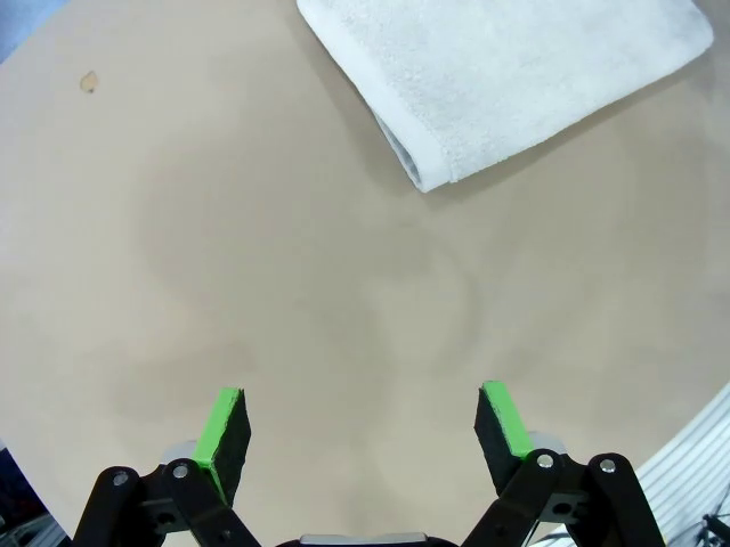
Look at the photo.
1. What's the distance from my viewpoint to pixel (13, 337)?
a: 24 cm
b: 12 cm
a
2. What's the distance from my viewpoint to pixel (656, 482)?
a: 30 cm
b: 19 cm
a
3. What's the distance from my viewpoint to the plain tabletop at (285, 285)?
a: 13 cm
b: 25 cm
b
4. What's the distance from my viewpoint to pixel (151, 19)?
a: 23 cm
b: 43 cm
a
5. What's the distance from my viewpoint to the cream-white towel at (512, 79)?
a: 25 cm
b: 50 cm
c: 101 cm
a
